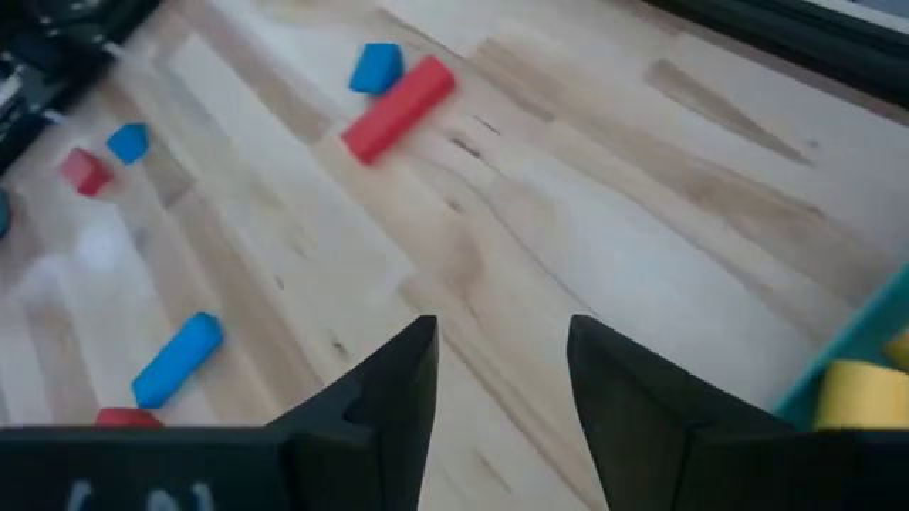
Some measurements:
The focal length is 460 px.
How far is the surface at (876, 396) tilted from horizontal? 7°
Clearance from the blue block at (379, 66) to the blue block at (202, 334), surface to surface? 197 mm
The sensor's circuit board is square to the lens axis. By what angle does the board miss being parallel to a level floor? 30°
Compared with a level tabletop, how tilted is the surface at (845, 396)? 16°
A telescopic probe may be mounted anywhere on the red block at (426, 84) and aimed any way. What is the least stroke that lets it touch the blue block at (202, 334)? 157 mm
